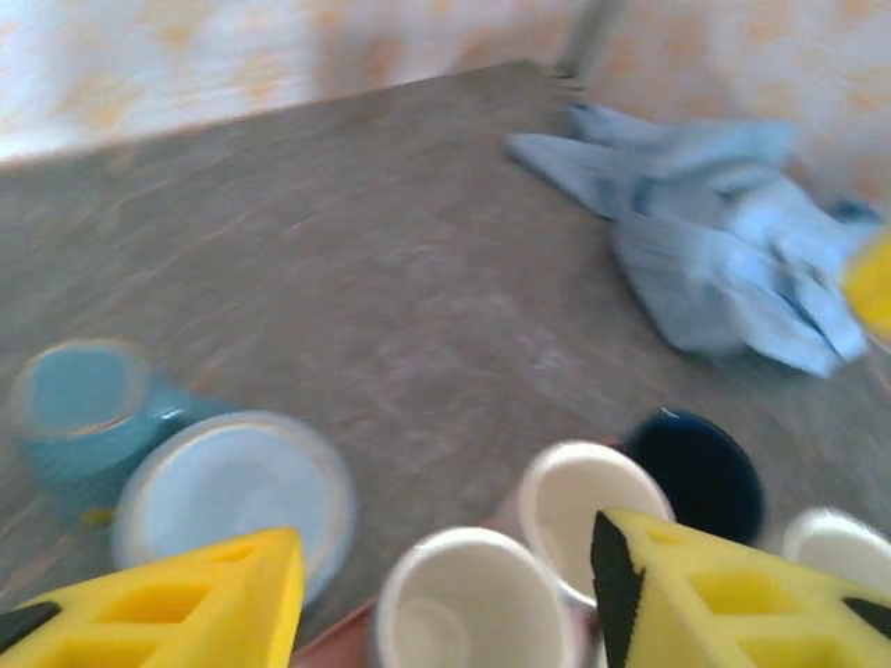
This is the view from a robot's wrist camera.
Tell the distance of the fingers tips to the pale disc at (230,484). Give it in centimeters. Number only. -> 19.5
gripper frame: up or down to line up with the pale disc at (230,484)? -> down
